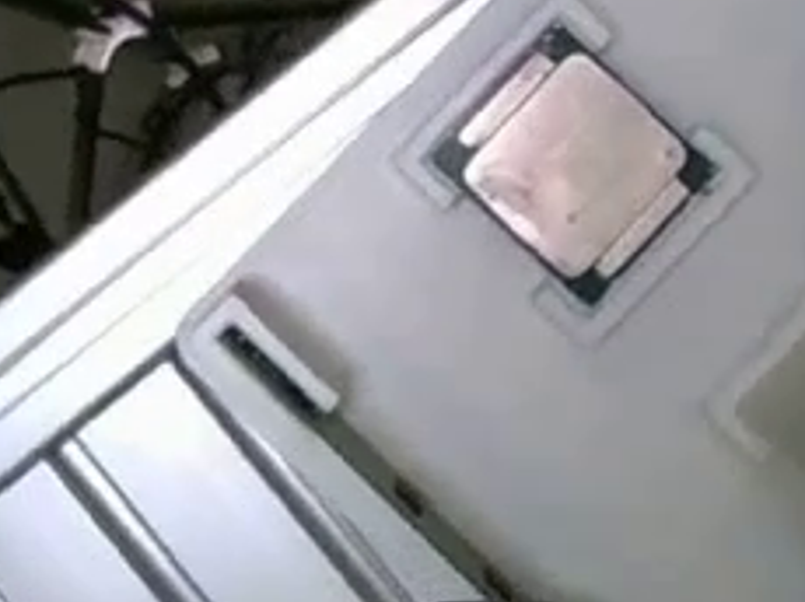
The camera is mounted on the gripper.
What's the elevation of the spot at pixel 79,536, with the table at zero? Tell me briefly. Measured up from the table, the spot at pixel 79,536 is at 0.0 cm.
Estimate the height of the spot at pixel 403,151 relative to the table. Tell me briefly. Relative to the table, the height of the spot at pixel 403,151 is 1.7 cm.
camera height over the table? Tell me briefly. The camera is 34.4 cm above the table.
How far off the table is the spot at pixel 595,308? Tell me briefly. The spot at pixel 595,308 is 1.7 cm above the table.
